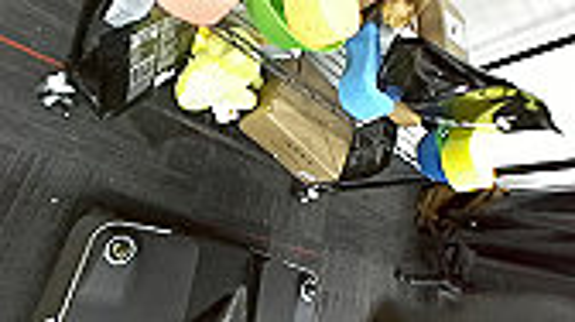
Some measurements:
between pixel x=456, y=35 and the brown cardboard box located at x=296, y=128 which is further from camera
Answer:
brown cardboard box located at x=296, y=128
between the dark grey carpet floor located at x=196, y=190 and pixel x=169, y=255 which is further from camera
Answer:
dark grey carpet floor located at x=196, y=190
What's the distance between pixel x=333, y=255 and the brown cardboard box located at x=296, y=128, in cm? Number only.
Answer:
77.5
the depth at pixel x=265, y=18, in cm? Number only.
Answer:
44.6
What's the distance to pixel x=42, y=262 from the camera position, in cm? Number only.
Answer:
72.7
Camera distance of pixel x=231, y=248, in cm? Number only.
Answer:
82.0
